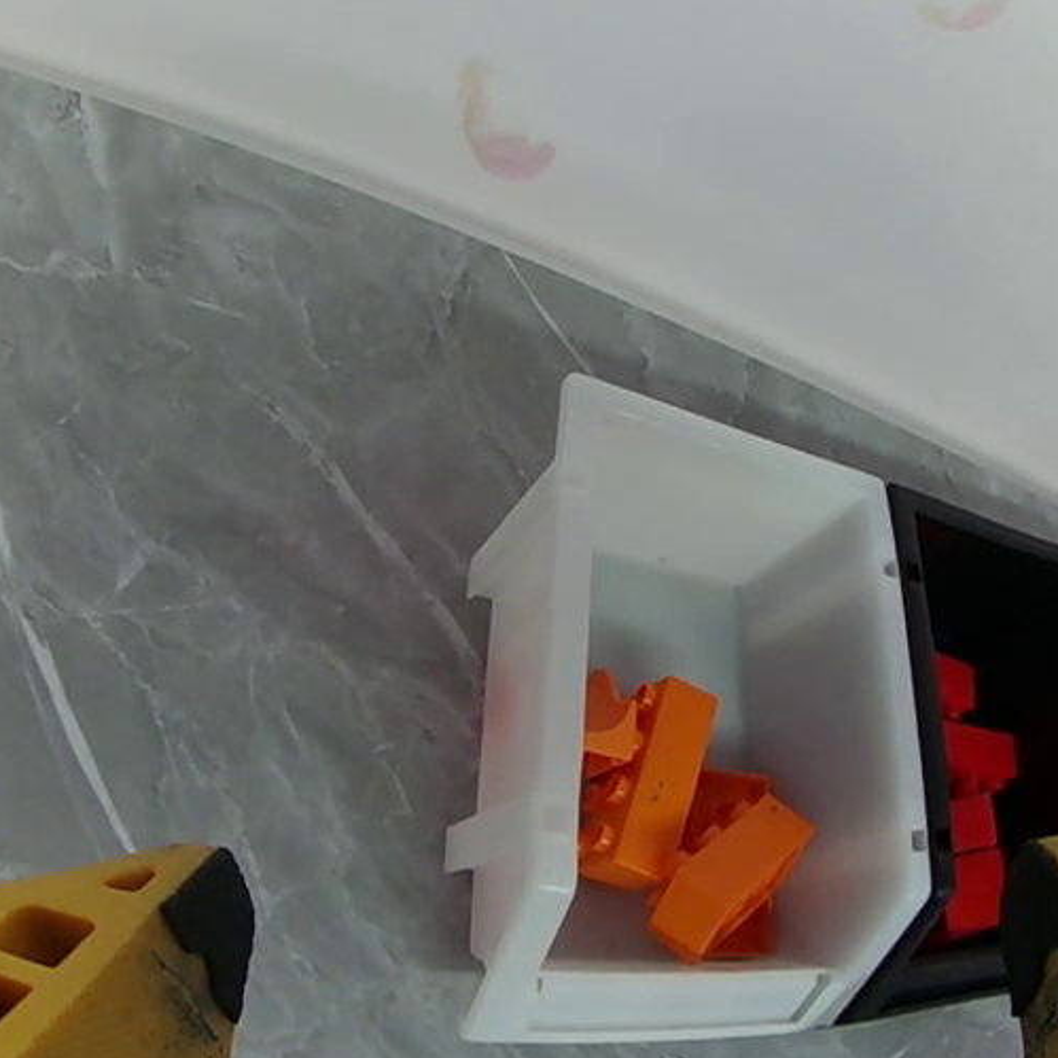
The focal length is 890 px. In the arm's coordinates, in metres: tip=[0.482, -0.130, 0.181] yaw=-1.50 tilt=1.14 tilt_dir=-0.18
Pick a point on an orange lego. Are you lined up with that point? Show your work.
Orange lego: at (637, 804)
Going straight down, the gripper lands at: (343, 936)
Gap right in the image: about 0.074 m
Gap up in the image: about 0.046 m
Image right, in the arm's axes = (cos(yaw), sin(yaw)) = (cos(-1.50), sin(-1.50)) = (0.071, -0.997)
Image up, in the arm's axes = (-sin(yaw), cos(yaw)) = (0.997, 0.071)
Move = gap right * image right + gap up * image up = 0.074 * (0.071, -0.997) + 0.046 * (0.997, 0.071) = (0.051, -0.071) m
Goal = tip + move = (0.482, -0.130) + (0.051, -0.071) = (0.533, -0.201) m
Distance to move = sqrt(0.051^2 + (-0.071)^2) = 0.087 m
Lined up (within 0.02 m)? 0.087 >= 0.02, so no
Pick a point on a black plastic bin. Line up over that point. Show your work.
Black plastic bin: at (995, 596)
Going straight down, the gripper lands at: (343, 936)
Gap right in the image: about 0.241 m
Gap up in the image: about 0.142 m
Image right, in the arm's axes = (cos(yaw), sin(yaw)) = (cos(-1.50), sin(-1.50)) = (0.071, -0.997)
Image up, in the arm's axes = (-sin(yaw), cos(yaw)) = (0.997, 0.071)
Move = gap right * image right + gap up * image up = 0.241 * (0.071, -0.997) + 0.142 * (0.997, 0.071) = (0.159, -0.230) m
Goal = tip + move = (0.482, -0.130) + (0.159, -0.230) = (0.641, -0.360) m
Distance to move = sqrt(0.159^2 + (-0.230)^2) = 0.280 m
Already lined up (within 0.02 m)? 0.280 >= 0.02, so no
